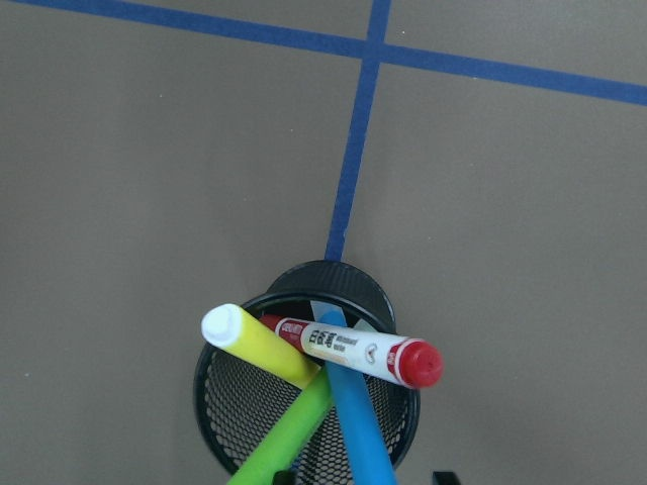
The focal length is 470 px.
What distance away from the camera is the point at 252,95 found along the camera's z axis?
0.881ft

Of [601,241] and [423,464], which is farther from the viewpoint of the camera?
[423,464]

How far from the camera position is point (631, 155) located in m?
0.25

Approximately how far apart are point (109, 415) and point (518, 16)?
33.9 cm

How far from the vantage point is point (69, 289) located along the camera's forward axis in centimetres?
29.2

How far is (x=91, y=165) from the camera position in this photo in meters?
0.28

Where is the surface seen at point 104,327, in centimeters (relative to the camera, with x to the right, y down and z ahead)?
(-13.8, 5.5, 29.3)

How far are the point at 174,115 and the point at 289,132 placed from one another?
69mm

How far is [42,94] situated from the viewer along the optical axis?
0.921 ft

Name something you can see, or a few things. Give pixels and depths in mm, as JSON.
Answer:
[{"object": "yellow pen", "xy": [265, 349], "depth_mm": 175}, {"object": "green pen", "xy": [288, 435], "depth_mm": 179}, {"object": "blue pen", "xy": [356, 428], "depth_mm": 164}]

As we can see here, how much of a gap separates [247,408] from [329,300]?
0.07m

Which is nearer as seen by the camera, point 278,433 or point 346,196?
point 278,433

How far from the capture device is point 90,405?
299mm

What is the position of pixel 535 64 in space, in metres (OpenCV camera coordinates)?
(0.114, -0.096, 0.252)

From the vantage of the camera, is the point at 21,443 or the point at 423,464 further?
the point at 21,443

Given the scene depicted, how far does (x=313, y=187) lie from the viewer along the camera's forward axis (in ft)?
0.89

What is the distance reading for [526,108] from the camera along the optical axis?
0.25 metres

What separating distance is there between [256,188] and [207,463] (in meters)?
0.18
